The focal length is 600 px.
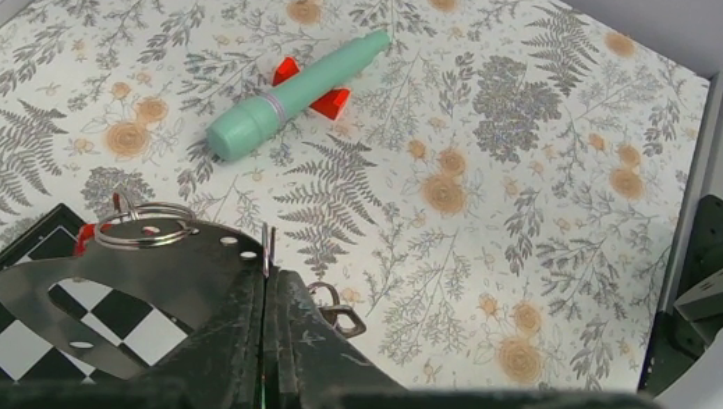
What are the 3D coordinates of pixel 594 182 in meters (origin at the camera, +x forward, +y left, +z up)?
(0.683, -0.247, 0.023)

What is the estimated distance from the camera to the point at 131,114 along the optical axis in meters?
0.557

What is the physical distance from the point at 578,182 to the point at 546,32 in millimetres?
219

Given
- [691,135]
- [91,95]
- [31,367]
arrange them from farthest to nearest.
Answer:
[691,135]
[91,95]
[31,367]

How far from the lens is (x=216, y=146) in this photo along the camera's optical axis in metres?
0.545

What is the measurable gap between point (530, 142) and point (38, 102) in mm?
512

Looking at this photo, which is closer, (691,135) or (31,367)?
(31,367)

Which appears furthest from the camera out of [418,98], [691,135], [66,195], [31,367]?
[691,135]

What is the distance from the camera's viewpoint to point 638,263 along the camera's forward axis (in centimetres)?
64.8

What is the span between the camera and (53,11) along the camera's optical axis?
58.8 cm

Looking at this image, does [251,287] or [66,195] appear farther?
[66,195]

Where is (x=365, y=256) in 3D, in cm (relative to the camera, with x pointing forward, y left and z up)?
(56.0, -0.2, -4.8)

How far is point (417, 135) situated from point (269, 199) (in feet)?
0.595

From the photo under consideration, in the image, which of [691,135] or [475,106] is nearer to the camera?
[475,106]

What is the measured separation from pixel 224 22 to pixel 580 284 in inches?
17.97

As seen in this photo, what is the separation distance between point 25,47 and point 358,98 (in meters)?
0.344

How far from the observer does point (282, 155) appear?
0.585m

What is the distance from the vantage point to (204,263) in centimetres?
15.1

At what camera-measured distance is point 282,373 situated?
0.081m

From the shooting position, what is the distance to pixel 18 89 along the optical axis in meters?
0.534

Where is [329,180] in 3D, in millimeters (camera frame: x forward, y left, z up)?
(588, 33, 24)

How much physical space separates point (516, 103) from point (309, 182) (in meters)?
0.275

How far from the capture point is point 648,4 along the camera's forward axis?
80.9 cm
